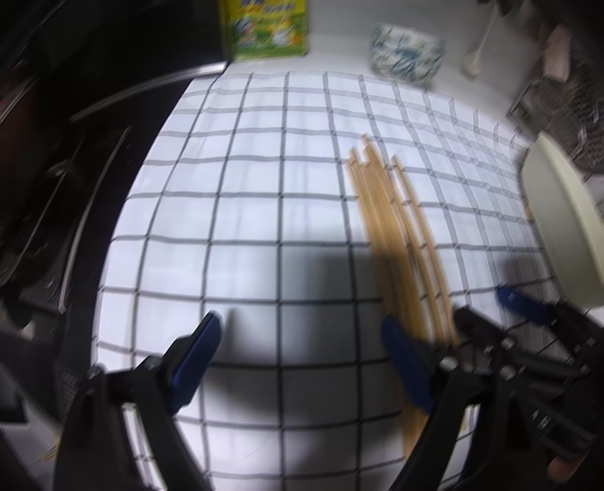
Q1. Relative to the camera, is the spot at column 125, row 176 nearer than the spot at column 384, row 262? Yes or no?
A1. No.

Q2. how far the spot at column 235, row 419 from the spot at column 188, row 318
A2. Roughly 7 cm.

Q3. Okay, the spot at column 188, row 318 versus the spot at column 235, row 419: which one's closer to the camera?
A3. The spot at column 235, row 419.

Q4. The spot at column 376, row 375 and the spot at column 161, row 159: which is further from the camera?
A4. The spot at column 161, row 159.

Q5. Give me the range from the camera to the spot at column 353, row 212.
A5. Roughly 17 cm.

